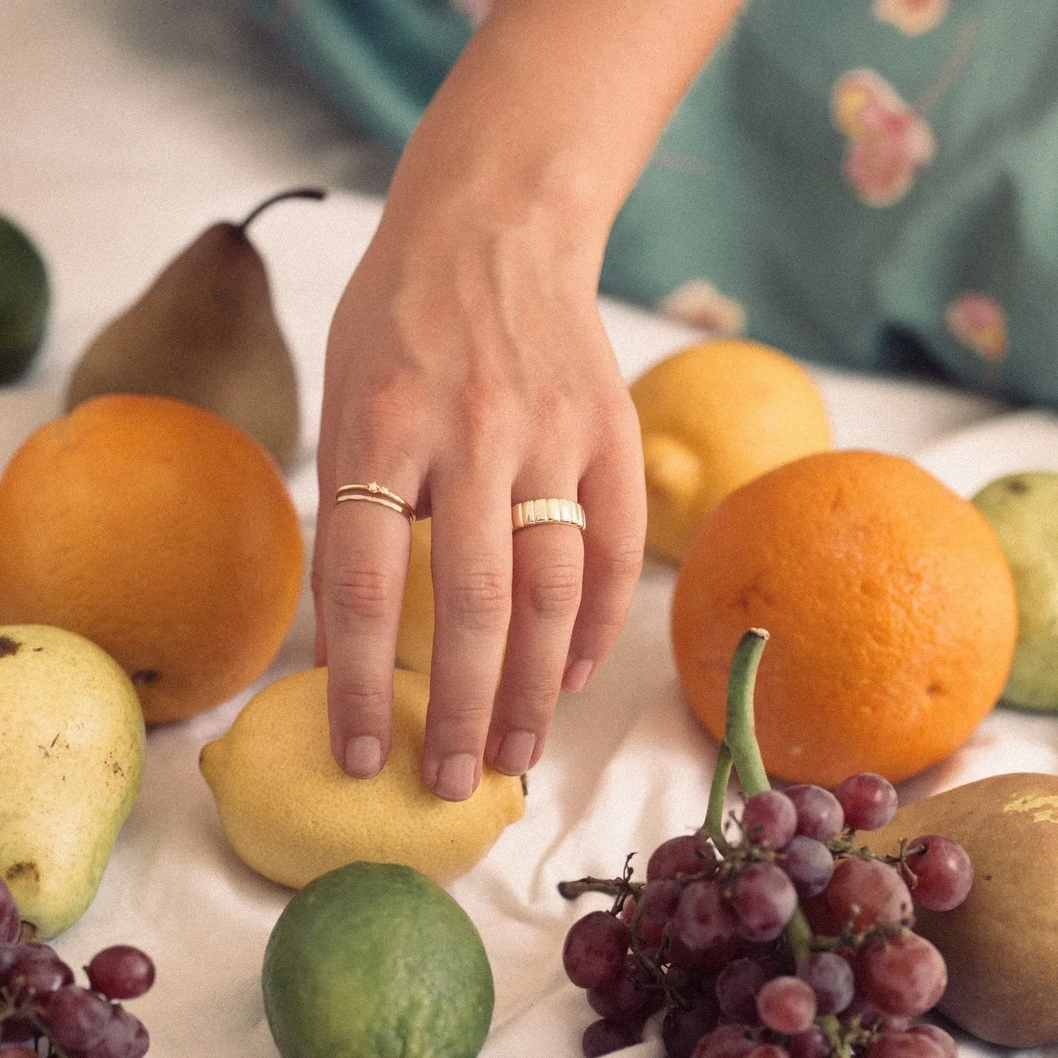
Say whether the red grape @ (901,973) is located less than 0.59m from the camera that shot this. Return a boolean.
true

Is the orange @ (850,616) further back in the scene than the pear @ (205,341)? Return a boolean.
false

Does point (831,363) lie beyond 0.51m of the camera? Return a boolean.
true

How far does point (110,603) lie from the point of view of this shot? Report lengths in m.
0.542

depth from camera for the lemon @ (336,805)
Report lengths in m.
0.503

